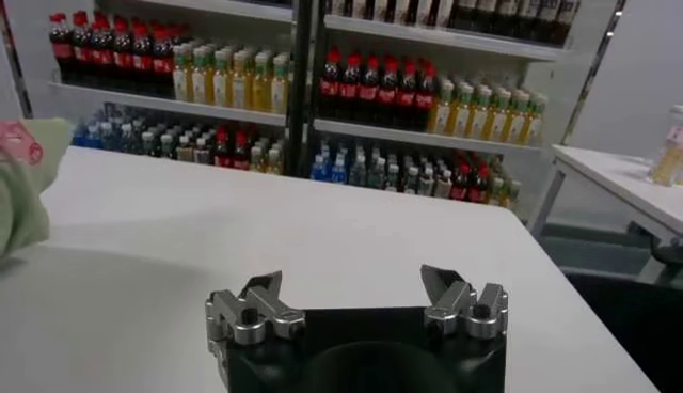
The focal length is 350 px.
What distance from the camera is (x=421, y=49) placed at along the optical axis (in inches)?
58.86

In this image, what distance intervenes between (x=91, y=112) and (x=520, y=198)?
6.074ft

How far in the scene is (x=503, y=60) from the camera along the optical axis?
5.180 ft

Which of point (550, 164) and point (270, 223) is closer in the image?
point (270, 223)

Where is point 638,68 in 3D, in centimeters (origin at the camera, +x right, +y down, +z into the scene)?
(151.5, -68.5, 179.2)

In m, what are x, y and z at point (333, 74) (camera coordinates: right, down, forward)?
(-0.039, -0.469, 1.290)

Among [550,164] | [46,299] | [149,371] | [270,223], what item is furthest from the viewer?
[550,164]

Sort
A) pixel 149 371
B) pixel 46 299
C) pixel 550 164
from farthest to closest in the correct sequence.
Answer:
pixel 550 164, pixel 46 299, pixel 149 371

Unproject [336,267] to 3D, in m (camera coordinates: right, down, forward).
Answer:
(-0.010, 0.085, 0.459)

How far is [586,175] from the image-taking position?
1037 millimetres

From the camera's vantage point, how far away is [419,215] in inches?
24.19

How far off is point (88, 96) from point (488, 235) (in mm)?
1462

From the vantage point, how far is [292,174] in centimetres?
135.8

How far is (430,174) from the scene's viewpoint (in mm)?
1420

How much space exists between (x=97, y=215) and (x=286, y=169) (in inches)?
35.82

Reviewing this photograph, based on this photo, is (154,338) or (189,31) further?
(189,31)

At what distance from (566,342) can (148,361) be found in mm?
433

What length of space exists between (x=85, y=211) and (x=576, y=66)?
1.493 m

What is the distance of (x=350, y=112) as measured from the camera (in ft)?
4.467

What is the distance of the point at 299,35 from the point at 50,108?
40.47 inches

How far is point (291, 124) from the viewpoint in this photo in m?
1.258

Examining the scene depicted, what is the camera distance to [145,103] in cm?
130.7

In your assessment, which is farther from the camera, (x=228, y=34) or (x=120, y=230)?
(x=228, y=34)
